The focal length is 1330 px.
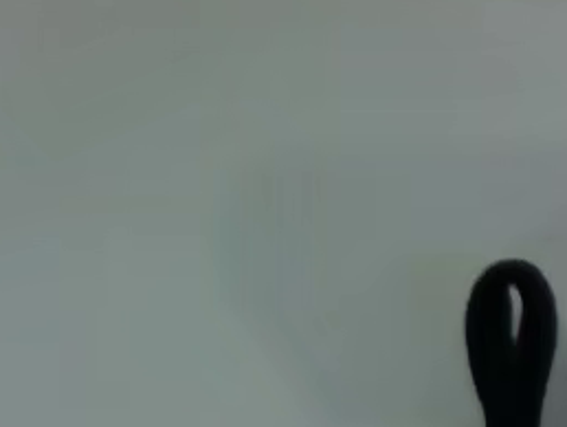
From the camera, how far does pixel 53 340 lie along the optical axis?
254 mm

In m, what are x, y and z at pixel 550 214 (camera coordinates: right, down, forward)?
(0.052, 0.000, 0.265)

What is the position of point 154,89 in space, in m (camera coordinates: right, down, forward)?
(-0.028, -0.027, 0.289)

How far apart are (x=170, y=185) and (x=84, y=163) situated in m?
0.020

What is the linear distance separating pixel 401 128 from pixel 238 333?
58mm

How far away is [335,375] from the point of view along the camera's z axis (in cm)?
24.7

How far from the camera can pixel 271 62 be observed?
0.291 meters

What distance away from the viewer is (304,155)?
0.277 metres

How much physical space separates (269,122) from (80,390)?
7.2 cm

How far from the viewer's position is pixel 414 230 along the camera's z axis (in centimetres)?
26.5

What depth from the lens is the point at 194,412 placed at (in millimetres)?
244

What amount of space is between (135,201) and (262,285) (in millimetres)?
34

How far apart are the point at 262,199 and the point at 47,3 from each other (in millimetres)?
75

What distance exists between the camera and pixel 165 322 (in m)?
0.255

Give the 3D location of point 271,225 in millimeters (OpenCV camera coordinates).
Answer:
(-2, 2, 267)

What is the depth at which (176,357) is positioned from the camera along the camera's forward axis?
25.1 cm

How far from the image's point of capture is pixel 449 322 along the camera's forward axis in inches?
9.94

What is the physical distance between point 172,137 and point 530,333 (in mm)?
87
